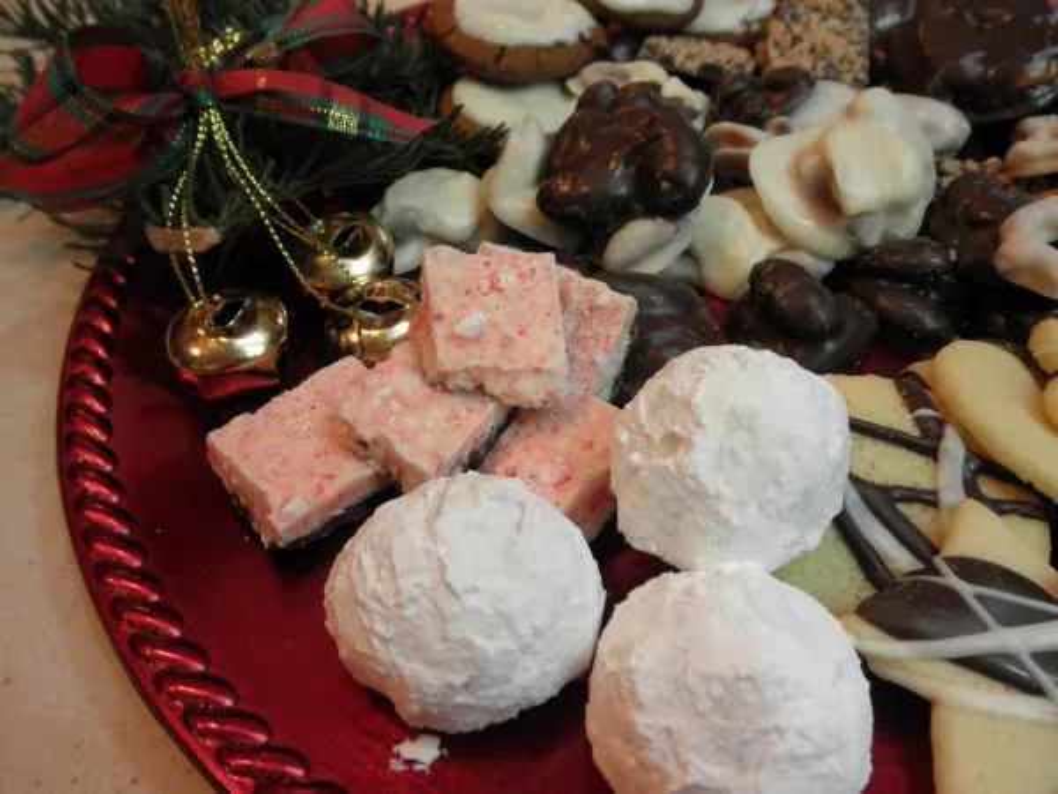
Give me the depth of the pink peppermint fudge square @ (295,457). Report lengths in cm.
Answer:
25.0
How far is the gold jingle bell @ (228,344) from me, looking through this camera (cm)?
Answer:
27.0
Does the width of the chocolate cluster candy @ (625,159) exceed 4.9 cm? Return a boolean.
Answer:
false
Grasp planning: width of the pink peppermint fudge square @ (295,457) (cm)?
Answer:
2.5
need width of the gold jingle bell @ (228,344)
Report lengths in cm.
Answer:
2.1
How far is the chocolate cluster candy @ (625,159) from me, looking through this camera (cm)?
Answer:
27.3
